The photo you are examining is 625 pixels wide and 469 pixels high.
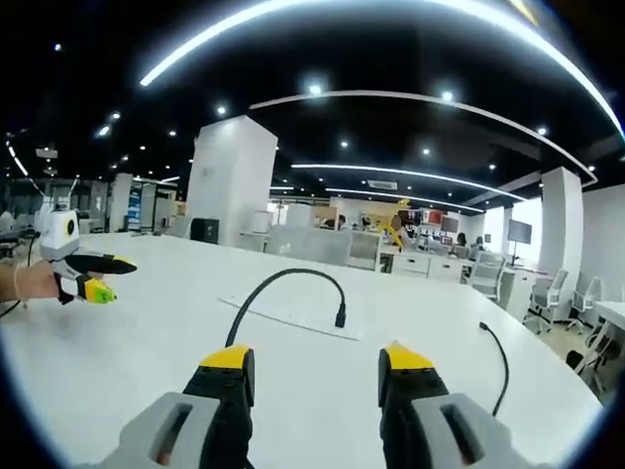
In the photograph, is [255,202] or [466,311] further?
[255,202]

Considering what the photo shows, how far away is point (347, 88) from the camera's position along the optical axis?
7.420 ft

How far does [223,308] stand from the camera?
35.7cm

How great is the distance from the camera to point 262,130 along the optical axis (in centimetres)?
306.1

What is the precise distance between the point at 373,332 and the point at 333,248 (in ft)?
2.26

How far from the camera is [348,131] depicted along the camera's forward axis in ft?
11.36

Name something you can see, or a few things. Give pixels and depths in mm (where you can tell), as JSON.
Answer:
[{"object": "flat white port panel", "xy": [282, 318], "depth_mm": 347}, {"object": "black data cable", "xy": [260, 288]}]

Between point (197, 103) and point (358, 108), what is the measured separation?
8.305 ft

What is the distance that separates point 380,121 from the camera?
9.589 feet

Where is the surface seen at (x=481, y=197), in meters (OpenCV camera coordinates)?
(4.886, -1.153, 4.561)

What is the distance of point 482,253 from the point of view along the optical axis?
5.467 ft

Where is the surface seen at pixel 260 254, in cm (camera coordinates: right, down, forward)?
(-25.5, 9.7, 101.7)

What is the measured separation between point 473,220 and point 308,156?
16.755 feet

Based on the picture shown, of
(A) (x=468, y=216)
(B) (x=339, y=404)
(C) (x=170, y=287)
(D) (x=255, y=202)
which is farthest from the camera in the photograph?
(A) (x=468, y=216)

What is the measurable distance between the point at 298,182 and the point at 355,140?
205.2 centimetres

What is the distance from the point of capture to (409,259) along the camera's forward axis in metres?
2.02

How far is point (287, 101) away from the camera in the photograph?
2.72 metres

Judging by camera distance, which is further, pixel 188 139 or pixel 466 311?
pixel 188 139
